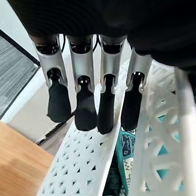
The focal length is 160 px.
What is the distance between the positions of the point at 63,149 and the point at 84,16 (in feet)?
0.52

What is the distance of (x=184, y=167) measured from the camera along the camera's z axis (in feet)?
0.20

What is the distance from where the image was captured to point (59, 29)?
0.230 ft

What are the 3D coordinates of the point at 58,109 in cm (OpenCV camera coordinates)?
(-2.4, 0.7, 10.0)

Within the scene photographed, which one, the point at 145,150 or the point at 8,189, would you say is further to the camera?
the point at 8,189

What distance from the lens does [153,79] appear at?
0.369 ft

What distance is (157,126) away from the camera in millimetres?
86

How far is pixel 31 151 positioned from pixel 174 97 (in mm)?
359

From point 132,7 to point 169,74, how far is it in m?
0.06

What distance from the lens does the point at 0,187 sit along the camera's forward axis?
280 mm

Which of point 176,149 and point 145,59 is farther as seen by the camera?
point 145,59

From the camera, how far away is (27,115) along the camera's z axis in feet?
1.28

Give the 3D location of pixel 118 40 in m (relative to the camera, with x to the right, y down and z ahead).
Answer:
(0.010, -0.028, 0.082)

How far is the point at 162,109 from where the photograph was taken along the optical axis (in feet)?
0.30

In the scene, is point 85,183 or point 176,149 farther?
point 85,183

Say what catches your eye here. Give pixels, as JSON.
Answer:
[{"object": "wall", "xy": [7, 15]}]

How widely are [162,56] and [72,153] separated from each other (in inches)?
5.16

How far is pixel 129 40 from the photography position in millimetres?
67
